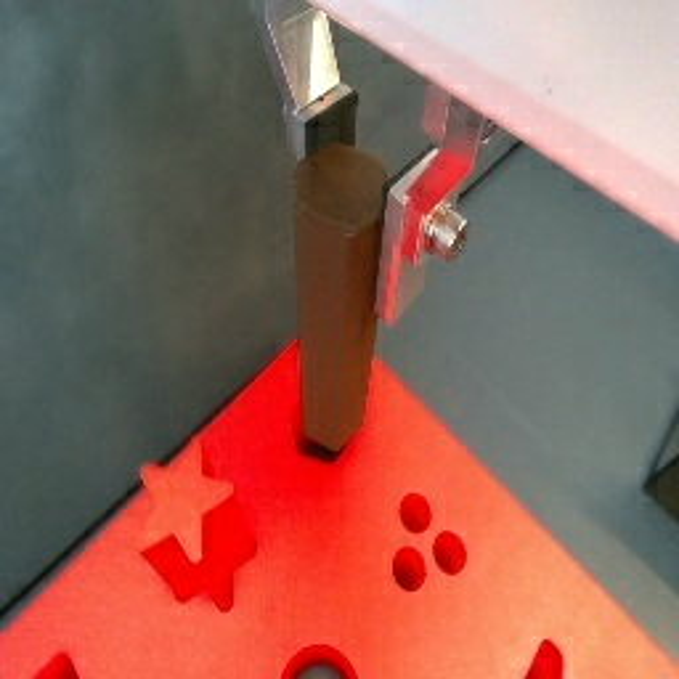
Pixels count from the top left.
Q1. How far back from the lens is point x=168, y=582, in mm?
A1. The range from the camera to point x=168, y=582 is 166 millimeters.

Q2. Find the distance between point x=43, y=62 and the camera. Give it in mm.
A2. Point x=43, y=62 has a depth from the camera of 213 millimeters.

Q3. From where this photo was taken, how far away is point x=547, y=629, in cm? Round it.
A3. In this image, the depth of point x=547, y=629 is roughly 18 centimeters.

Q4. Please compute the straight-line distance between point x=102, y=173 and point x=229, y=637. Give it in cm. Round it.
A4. The Euclidean distance from point x=102, y=173 to point x=229, y=637 measures 19 centimeters.

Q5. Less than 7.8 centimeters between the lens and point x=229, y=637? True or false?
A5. False.

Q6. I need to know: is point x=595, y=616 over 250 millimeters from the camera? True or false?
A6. False.

